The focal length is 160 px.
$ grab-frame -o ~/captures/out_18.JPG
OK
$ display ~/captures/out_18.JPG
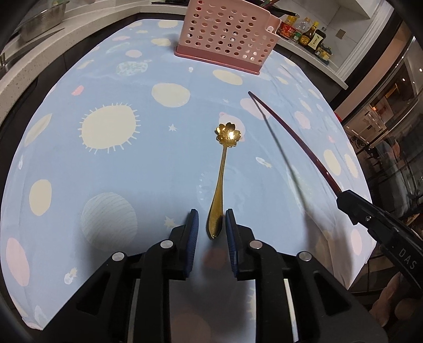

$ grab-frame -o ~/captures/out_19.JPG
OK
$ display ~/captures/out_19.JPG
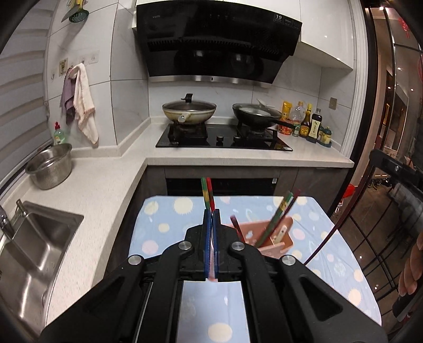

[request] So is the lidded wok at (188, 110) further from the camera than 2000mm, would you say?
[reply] no
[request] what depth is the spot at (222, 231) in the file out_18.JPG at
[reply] ~126mm
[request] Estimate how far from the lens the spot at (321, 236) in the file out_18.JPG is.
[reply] ~152mm
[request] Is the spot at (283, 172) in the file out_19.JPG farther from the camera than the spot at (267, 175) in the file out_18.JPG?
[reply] yes
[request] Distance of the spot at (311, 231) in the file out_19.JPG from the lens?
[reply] ~448mm
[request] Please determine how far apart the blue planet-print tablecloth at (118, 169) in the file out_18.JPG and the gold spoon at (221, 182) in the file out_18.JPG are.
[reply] ~92mm
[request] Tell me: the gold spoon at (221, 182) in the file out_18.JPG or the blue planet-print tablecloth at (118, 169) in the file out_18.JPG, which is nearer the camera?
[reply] the blue planet-print tablecloth
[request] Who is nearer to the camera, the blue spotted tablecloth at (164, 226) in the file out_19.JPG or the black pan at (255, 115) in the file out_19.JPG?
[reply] the blue spotted tablecloth
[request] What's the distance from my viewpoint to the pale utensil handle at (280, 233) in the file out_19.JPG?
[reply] ~336mm
